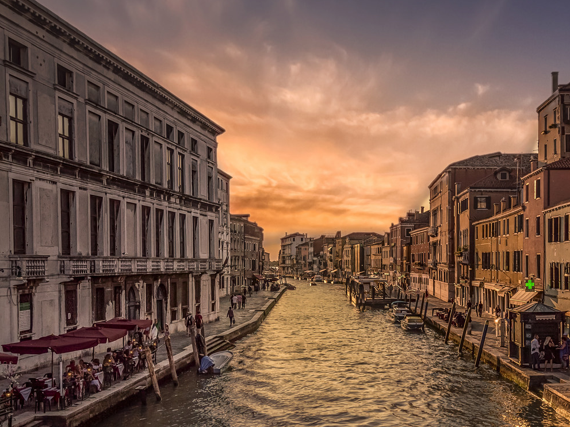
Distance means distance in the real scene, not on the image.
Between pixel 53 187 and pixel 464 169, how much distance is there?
50443 millimetres

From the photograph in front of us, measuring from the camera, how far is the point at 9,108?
27.0m

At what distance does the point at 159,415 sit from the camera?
24291 mm

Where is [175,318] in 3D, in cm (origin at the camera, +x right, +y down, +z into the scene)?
(-759, 745, 4454)

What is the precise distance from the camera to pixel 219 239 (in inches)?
2426

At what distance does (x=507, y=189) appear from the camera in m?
58.6

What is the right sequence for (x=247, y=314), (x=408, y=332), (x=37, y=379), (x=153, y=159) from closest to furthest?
(x=37, y=379) < (x=153, y=159) < (x=408, y=332) < (x=247, y=314)

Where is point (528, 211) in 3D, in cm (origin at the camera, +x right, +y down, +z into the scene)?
(1626, -11, 3940)

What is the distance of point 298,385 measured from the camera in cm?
2963

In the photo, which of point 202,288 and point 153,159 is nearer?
point 153,159

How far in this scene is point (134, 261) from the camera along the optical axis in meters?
37.0

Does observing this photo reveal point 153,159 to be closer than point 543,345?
No

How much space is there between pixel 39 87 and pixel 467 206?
43032mm

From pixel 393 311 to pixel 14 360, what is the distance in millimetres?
46642

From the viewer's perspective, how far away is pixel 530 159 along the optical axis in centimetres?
7387

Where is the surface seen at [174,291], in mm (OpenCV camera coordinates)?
(-7617, 5489, 44485)

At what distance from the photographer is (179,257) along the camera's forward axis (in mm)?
45228

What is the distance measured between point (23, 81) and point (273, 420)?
1786cm

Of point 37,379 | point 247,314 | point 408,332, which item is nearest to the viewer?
point 37,379

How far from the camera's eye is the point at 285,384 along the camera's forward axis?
3002 cm

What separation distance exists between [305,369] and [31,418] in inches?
658

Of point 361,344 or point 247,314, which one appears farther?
point 247,314

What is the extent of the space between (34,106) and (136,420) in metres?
14.5
